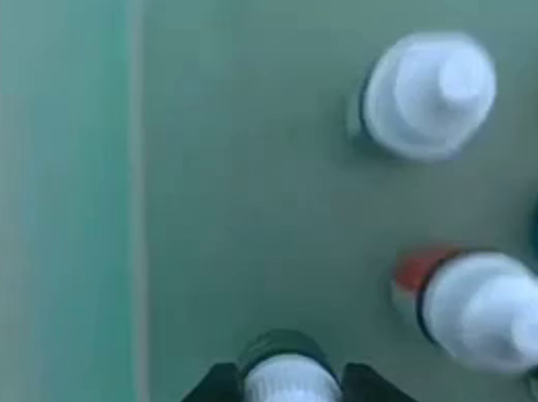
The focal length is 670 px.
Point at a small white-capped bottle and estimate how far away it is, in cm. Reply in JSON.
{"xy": [426, 97], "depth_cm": 9.3}
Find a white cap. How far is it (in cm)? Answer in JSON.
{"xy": [489, 308], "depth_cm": 9.6}
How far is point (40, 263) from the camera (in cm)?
14.2
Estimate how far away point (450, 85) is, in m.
0.091
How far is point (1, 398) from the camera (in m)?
0.147
